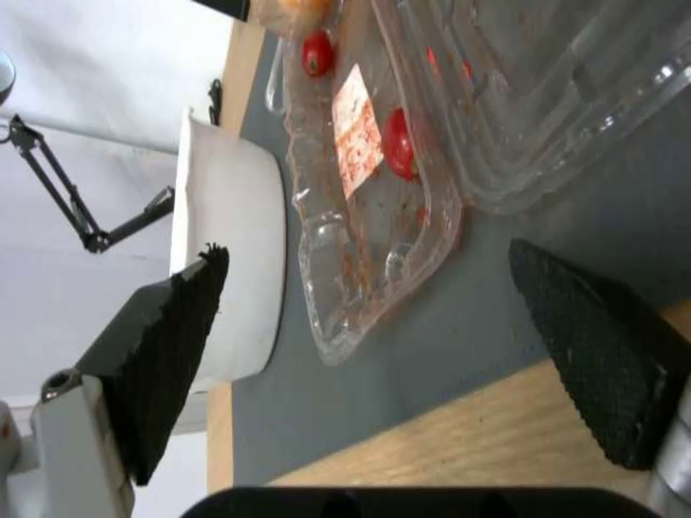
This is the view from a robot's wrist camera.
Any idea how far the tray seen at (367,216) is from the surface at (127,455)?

About 0.137 m.

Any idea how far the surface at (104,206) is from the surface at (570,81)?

About 1.101 m.

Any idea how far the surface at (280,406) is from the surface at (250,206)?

About 0.140 m.

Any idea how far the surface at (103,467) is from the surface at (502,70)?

About 0.151 m.

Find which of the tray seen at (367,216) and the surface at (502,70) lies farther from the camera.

I'd go with the tray seen at (367,216).

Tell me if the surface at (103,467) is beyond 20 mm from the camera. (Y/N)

Y

